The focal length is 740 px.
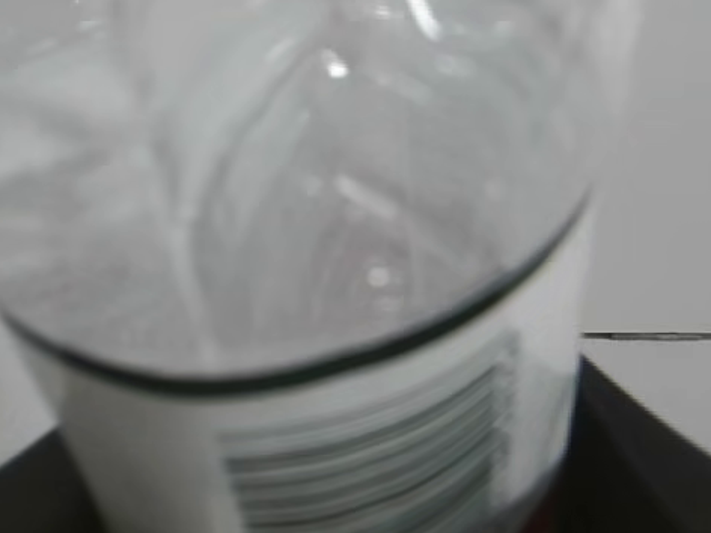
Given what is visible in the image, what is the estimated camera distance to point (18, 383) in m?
0.265

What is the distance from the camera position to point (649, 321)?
0.280 meters

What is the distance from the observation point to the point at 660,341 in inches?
10.95

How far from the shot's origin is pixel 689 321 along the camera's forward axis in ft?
0.905

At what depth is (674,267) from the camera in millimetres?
280
